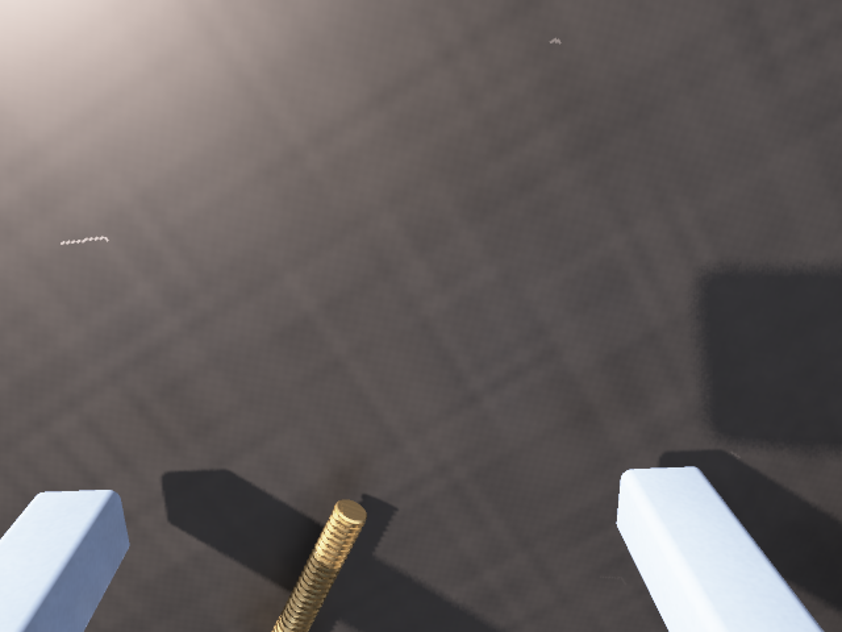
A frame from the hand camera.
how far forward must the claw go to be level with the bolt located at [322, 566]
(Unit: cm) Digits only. 0.9
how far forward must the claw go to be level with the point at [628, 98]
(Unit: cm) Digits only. 2.0
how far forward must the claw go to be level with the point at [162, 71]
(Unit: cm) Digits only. 1.9
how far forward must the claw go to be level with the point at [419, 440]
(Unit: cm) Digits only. 1.9
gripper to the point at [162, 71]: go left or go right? left
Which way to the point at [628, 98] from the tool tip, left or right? right
